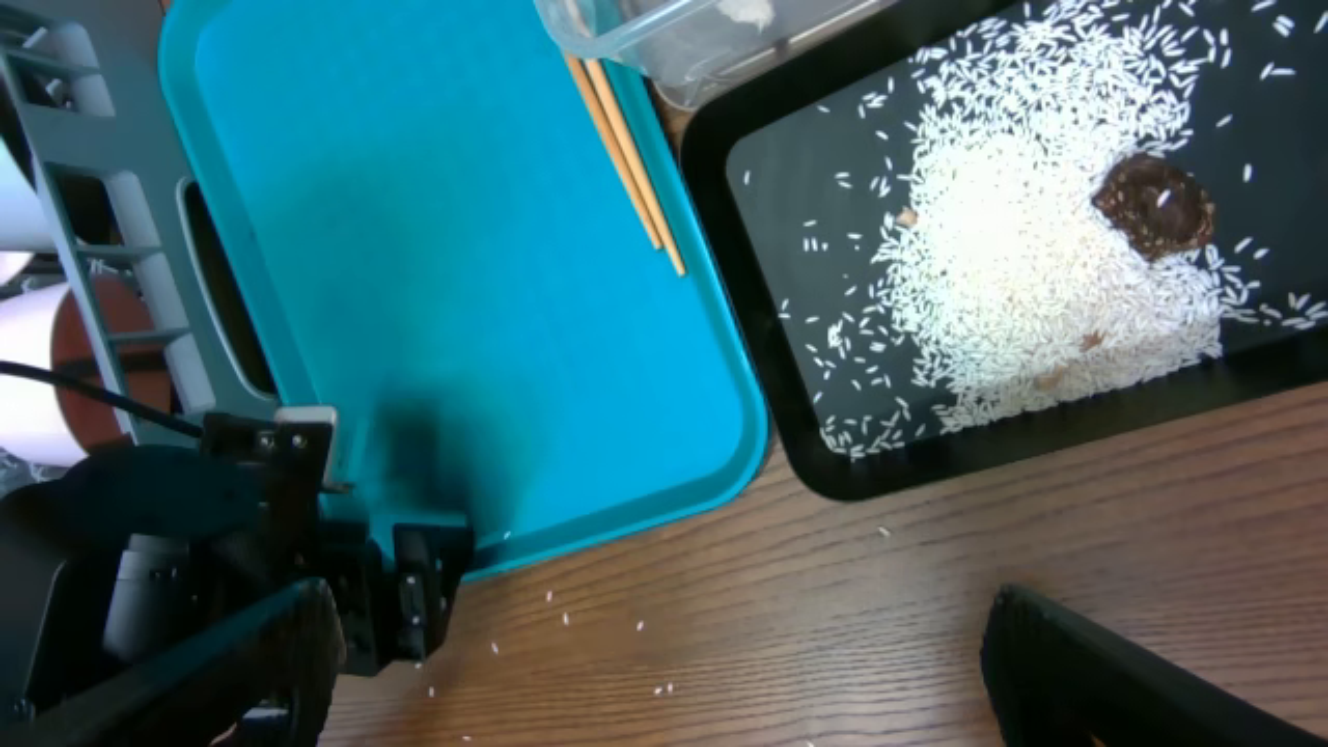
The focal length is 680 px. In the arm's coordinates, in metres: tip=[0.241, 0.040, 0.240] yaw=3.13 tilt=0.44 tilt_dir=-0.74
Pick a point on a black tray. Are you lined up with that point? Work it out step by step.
Black tray: pixel (1275, 362)
Spot straight below the gripper: (831, 377)
Offset right in the picture ≈ 0.167 m
Offset up in the picture ≈ 0.017 m
Picture right, in the arm's axes = (cos(yaw), sin(yaw)) = (cos(3.13), sin(3.13)) = (-1.000, 0.012)
Picture up, in the arm's axes = (-sin(yaw), cos(yaw)) = (-0.012, -1.000)
Move = offset right · picture right + offset up · picture up = 0.167 · (-1.000, 0.012) + 0.017 · (-0.012, -1.000) = (-0.167, -0.015) m
Goal = tip + move = (0.241, 0.040) + (-0.167, -0.015) = (0.074, 0.025) m
Length of the move = √((-0.167)² + (-0.015)²) = 0.168 m
Lined up (within 0.02 m)? 0.168 ≥ 0.02, so no
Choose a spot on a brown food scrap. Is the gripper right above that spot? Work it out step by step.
Brown food scrap: pixel (1154, 204)
Spot straight below the gripper: (831, 377)
Offset right in the picture ≈ 0.119 m
Offset up in the picture ≈ 0.077 m
Picture right, in the arm's axes = (cos(yaw), sin(yaw)) = (cos(3.13), sin(3.13)) = (-1.000, 0.012)
Picture up, in the arm's axes = (-sin(yaw), cos(yaw)) = (-0.012, -1.000)
Move = offset right · picture right + offset up · picture up = 0.119 · (-1.000, 0.012) + 0.077 · (-0.012, -1.000) = (-0.120, -0.076) m
Goal = tip + move = (0.241, 0.040) + (-0.120, -0.076) = (0.121, -0.036) m
Length of the move = √((-0.120)² + (-0.076)²) = 0.142 m
Lined up (within 0.02 m)? 0.142 ≥ 0.02, so no
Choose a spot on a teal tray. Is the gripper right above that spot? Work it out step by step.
Teal tray: pixel (472, 308)
Spot straight below the gripper: (831, 377)
Offset right in the picture ≈ -0.207 m
Offset up in the picture ≈ 0.029 m
Picture right, in the arm's axes = (cos(yaw), sin(yaw)) = (cos(3.13), sin(3.13)) = (-1.000, 0.012)
Picture up, in the arm's axes = (-sin(yaw), cos(yaw)) = (-0.012, -1.000)
Move = offset right · picture right + offset up · picture up = -0.207 · (-1.000, 0.012) + 0.029 · (-0.012, -1.000) = (0.207, -0.031) m
Goal = tip + move = (0.241, 0.040) + (0.207, -0.031) = (0.448, 0.009) m
Length of the move = √(0.207² + (-0.031)²) = 0.209 m
Lined up (within 0.02 m)? 0.209 ≥ 0.02, so no
